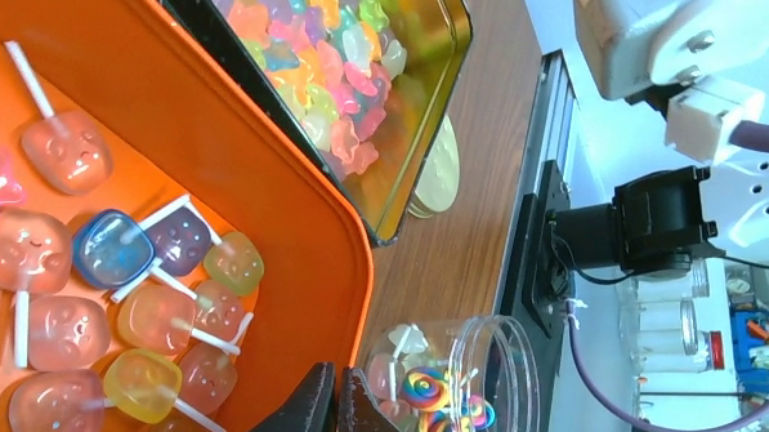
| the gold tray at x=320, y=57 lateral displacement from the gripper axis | 0.4 inches to the left |
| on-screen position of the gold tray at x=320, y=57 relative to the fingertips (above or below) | above |
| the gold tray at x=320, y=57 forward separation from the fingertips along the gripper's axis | 5.8 inches |
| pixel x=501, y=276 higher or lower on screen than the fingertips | higher |
